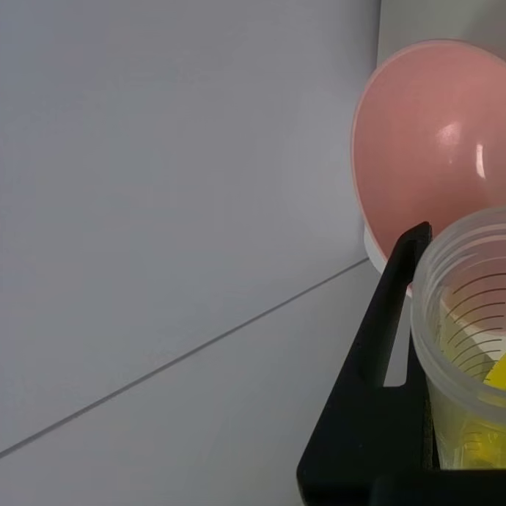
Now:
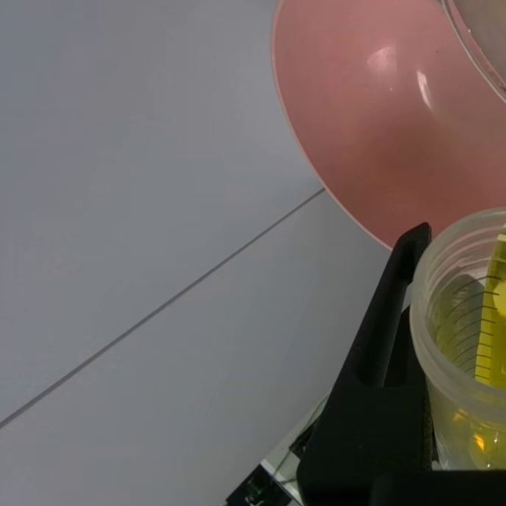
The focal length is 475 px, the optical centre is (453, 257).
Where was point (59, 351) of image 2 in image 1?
[88, 376]
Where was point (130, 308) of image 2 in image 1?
[163, 344]
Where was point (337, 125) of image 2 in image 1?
[397, 189]
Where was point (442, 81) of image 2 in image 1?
[498, 158]
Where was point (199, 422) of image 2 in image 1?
[192, 486]
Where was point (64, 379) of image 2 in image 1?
[82, 407]
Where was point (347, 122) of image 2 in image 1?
[407, 187]
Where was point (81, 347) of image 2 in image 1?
[107, 376]
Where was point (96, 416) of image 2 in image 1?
[98, 457]
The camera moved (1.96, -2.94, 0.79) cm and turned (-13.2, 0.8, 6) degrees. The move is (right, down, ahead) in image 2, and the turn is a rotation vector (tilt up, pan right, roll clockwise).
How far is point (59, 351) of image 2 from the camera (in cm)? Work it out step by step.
In image 1: (88, 376)
Lens distortion: too large to triangulate
Depth by eye ≈ 28.9 cm
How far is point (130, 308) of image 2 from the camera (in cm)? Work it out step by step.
In image 1: (163, 344)
Lens distortion: small
Corrected for the turn = (163, 344) rotated by (13.2, -0.8, -6) degrees = (165, 264)
Parallax in y = 264 − 308 = -44 px
Pixels from centre = 264 − 257 = 7 px
Depth = (focal length × move down − pixels from centre × move ahead) ÷ parallax = (475 × (-2.94) − 7 × 0.79) ÷ (-44) = (-1396.5 − 5.53) ÷ (-44) = -1402.03 ÷ (-44) = 31.9 cm
